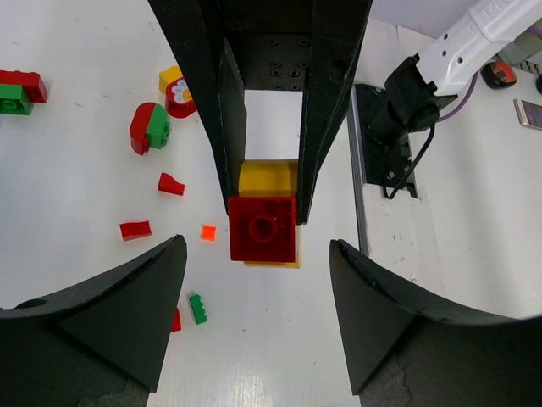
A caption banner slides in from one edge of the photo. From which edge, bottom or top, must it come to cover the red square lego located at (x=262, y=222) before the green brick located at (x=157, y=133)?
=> bottom
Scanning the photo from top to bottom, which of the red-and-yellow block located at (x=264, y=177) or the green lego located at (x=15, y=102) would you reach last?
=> the red-and-yellow block
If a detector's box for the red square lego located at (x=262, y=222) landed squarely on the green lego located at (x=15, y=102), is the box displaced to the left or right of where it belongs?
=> left
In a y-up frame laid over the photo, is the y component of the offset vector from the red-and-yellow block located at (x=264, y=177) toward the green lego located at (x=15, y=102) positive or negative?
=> positive
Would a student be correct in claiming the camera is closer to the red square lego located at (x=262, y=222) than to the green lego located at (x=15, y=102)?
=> yes
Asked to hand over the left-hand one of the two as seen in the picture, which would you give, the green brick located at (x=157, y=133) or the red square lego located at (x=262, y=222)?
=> the green brick
